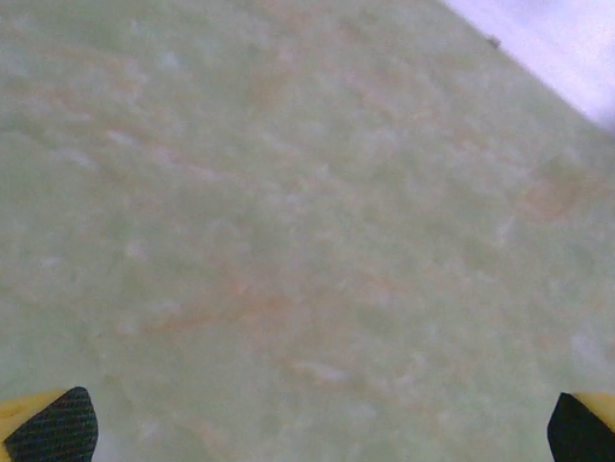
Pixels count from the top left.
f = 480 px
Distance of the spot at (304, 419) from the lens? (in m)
0.225 m, roughly.
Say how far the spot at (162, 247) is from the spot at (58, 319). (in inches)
It comes to 2.2 in.
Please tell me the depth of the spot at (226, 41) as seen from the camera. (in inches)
12.8 in or so.
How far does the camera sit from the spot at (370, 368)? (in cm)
Estimated at 25.4 cm.
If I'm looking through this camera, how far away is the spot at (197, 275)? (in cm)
Close to 23.6 cm.
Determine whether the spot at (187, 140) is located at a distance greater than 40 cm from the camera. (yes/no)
no
